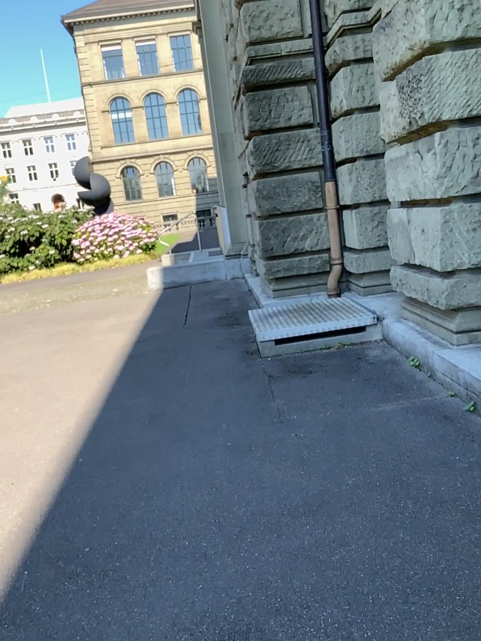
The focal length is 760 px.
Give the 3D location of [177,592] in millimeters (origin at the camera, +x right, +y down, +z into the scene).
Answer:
(-245, 1068, 2982)

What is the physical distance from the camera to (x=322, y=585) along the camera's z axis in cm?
289

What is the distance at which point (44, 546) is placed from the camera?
3571 mm

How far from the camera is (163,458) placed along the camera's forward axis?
4.54 meters

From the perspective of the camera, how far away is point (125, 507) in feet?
12.8

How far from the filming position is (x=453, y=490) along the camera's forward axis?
3.57m

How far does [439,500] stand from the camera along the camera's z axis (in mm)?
3483

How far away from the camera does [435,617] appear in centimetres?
259

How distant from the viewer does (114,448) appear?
4.85 m

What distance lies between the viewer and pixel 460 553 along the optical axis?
9.79ft

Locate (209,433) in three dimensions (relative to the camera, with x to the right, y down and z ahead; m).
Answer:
(-0.20, 0.73, 4.89)

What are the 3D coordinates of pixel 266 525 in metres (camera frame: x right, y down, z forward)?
(0.12, 0.94, 3.48)
